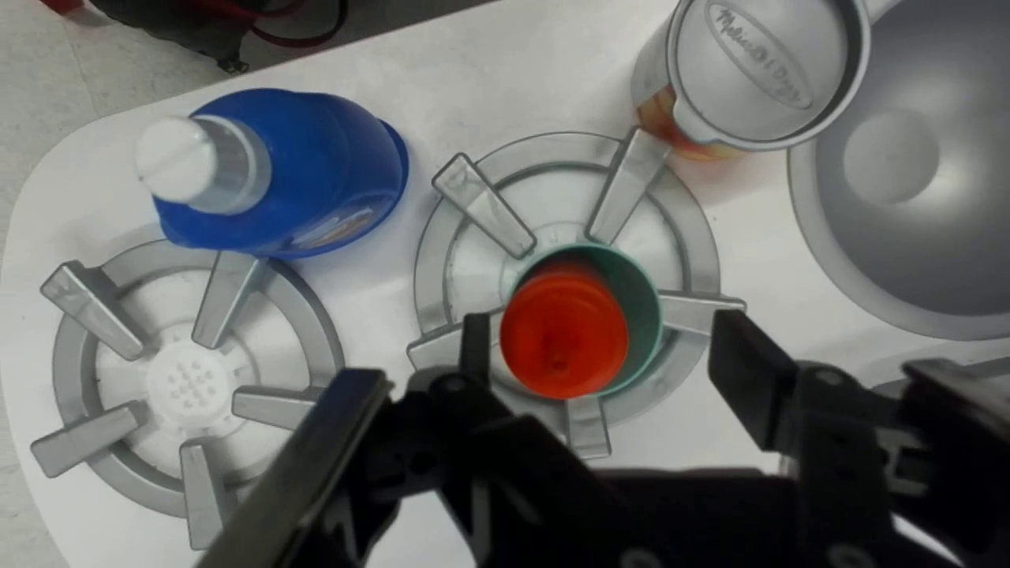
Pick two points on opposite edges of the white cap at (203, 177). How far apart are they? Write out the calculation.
Real span ≈ 2.3 cm
Edge pixels: (203, 116), (203, 211)
Span in pixels = 211 − 116 = 95 px
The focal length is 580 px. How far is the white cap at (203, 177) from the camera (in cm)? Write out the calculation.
Distance = focal length × real span / span in pixels = 580 × 2.3 / 95 = 14.0 cm
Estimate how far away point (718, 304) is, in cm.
22.9
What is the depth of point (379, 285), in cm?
26.1
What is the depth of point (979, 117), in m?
0.257
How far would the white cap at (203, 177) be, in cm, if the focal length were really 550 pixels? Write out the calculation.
Distance = focal length × real span / span in pixels = 550 × 2.3 / 95 = 13.3 cm
